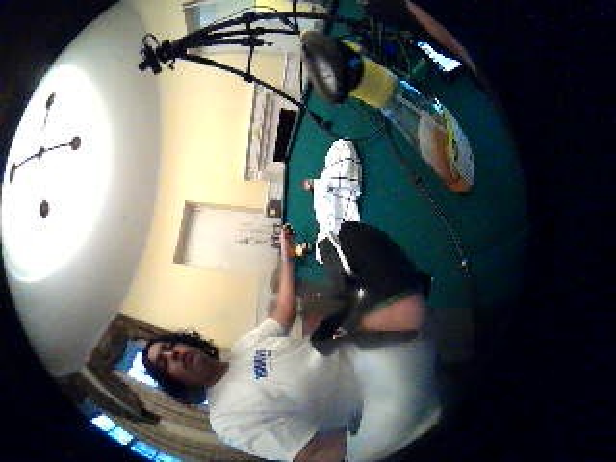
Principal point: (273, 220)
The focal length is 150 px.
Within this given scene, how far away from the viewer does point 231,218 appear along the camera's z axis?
3220 millimetres

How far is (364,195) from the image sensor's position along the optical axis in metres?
0.321

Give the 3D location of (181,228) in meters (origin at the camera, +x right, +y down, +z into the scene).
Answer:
(-2.022, 0.160, 2.982)

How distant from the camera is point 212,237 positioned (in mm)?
3082

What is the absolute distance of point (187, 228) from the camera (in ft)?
10.167

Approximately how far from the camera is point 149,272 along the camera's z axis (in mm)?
2446

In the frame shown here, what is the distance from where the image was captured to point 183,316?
6.914 ft

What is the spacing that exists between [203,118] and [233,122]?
0.680 metres

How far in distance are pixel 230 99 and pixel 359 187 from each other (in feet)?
11.105

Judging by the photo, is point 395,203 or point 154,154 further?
point 154,154

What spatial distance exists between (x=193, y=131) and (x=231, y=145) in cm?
92.0

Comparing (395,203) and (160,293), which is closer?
(395,203)

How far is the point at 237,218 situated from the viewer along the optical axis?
10.558 ft

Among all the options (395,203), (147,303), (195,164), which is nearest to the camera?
(395,203)

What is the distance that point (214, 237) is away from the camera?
308.4 cm

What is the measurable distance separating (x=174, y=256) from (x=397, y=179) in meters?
3.501

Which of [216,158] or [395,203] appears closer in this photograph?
[395,203]

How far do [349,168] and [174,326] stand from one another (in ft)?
10.568

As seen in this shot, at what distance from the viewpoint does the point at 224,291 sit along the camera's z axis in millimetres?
2584

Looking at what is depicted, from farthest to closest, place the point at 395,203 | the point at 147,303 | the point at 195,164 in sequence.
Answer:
the point at 195,164
the point at 147,303
the point at 395,203

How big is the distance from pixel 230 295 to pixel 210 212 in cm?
184.0

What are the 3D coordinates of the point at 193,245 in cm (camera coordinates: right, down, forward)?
(-173.9, 53.7, 299.2)

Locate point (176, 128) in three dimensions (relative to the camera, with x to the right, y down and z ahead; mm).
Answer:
(-2111, -2027, 2529)
